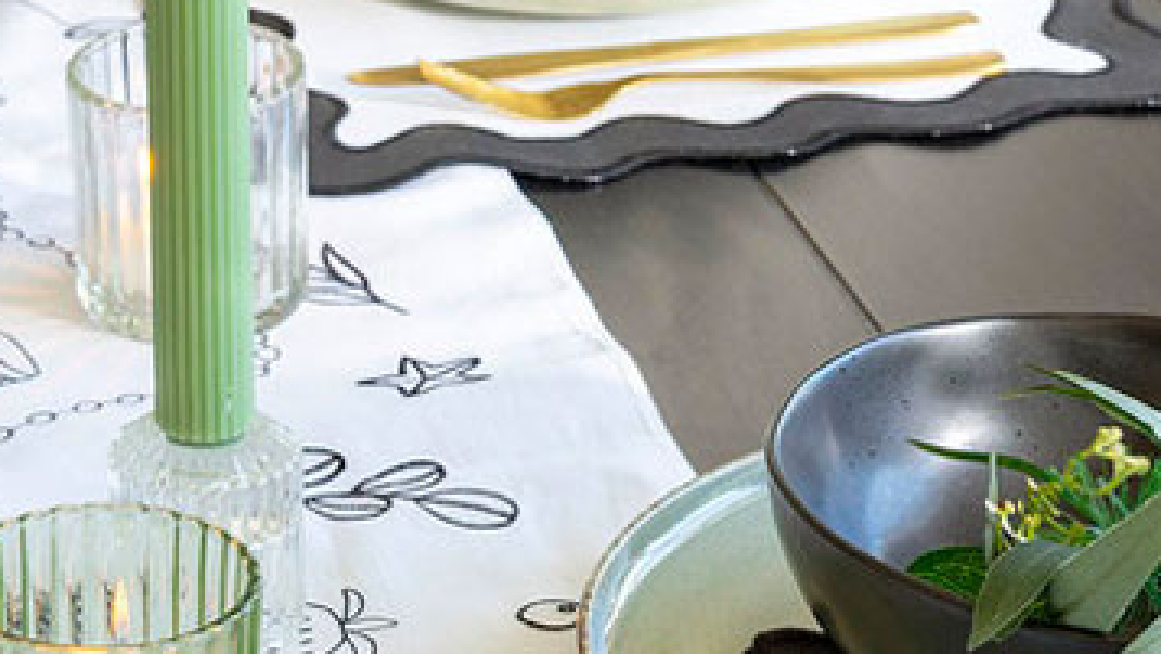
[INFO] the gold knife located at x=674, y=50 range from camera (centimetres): 167
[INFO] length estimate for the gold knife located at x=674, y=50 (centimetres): 21
